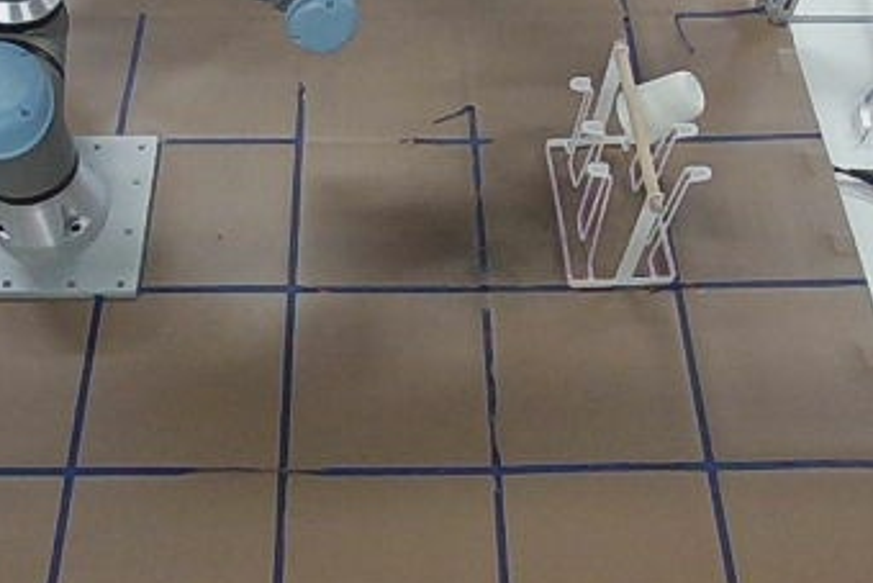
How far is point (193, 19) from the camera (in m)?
1.414
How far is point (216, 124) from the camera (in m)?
1.315
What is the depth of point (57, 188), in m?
1.126
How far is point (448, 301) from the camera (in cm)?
117.0
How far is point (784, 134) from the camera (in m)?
1.297
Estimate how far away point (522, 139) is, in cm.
129.9
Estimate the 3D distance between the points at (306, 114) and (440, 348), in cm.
41.0
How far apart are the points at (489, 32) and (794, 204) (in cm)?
49.7
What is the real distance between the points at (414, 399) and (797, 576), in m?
0.451
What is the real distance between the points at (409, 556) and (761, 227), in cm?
62.7
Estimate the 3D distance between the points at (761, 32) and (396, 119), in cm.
56.3
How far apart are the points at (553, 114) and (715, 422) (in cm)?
48.7
